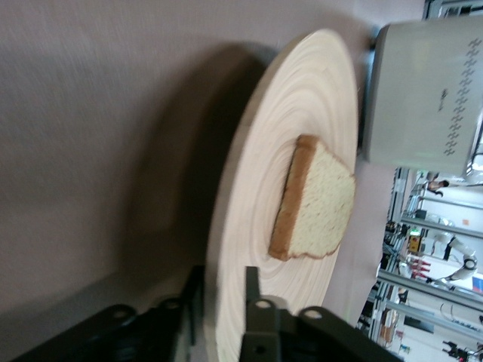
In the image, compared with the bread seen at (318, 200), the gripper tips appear lower.
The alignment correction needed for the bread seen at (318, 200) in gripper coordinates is 8.1 centimetres to the right and 3.6 centimetres up.
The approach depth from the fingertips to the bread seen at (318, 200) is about 12.0 centimetres.
